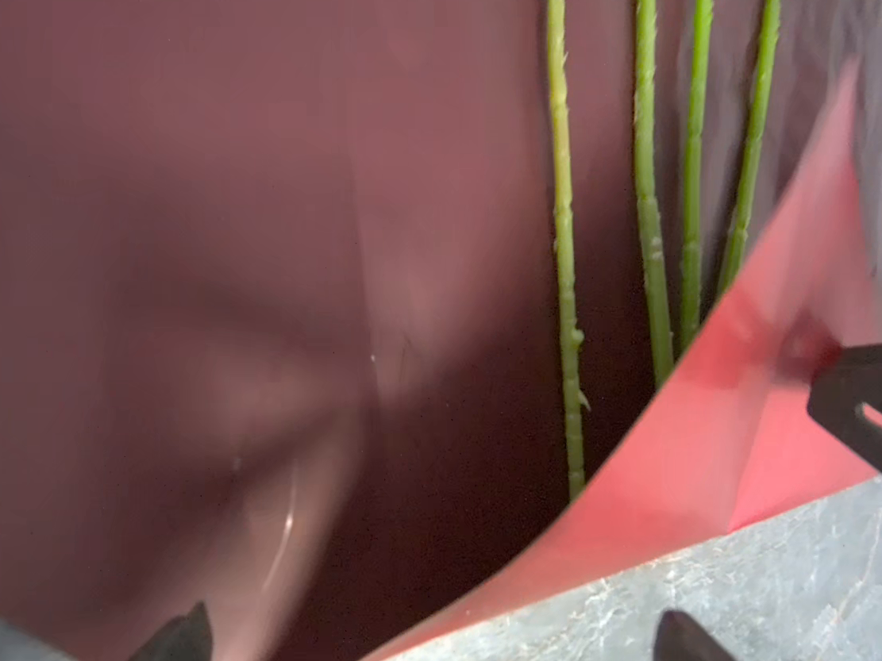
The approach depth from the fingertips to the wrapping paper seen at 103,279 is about 3.7cm.
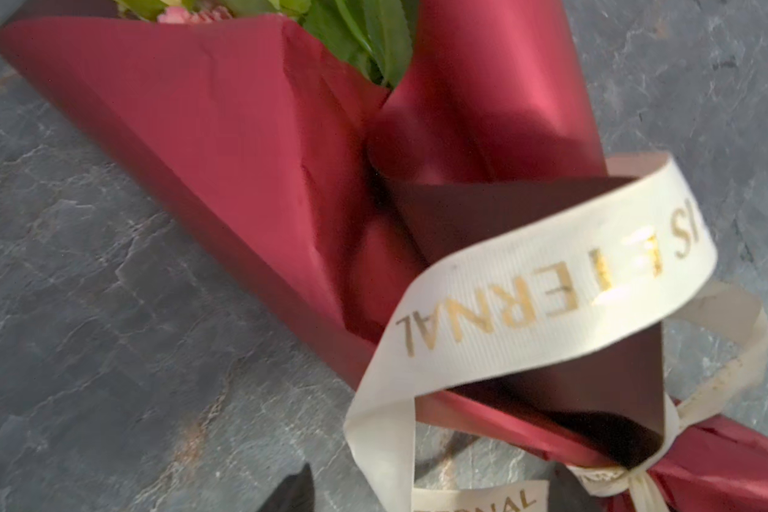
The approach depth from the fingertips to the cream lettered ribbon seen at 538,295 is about 0.9cm.
